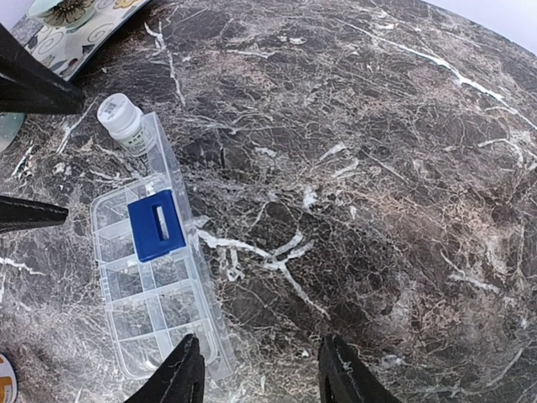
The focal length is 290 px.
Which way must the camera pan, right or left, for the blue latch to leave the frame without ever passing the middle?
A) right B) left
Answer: A) right
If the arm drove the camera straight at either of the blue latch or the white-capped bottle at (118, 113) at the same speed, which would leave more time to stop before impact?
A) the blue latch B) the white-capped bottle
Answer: B) the white-capped bottle
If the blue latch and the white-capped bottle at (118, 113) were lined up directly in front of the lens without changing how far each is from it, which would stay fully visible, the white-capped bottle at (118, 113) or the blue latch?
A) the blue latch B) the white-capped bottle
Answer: A) the blue latch
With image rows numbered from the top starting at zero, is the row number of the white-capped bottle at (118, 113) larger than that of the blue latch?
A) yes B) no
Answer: B) no
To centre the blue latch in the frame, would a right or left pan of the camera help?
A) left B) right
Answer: A) left
